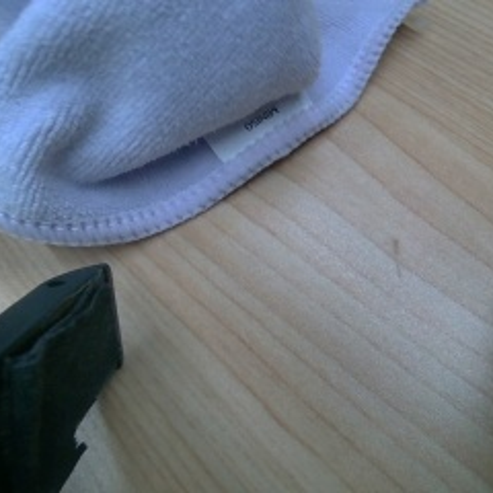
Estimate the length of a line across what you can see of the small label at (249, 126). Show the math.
Real size ≈ 3.0 cm
Edges: (213, 151), (299, 94)
Size in the image = √((299 - 213)² + (151 - 94)²) = 103 px
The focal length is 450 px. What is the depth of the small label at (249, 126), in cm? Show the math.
Depth = focal length × real size / size in the image = 450 × 3.0 / 103 = 13.1 cm
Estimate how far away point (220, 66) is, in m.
0.10
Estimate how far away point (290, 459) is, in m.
0.09
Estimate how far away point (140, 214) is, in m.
0.12
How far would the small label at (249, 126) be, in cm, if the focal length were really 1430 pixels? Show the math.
Depth = focal length × real size / size in the image = 1430 × 3.0 / 103 = 41.7 cm
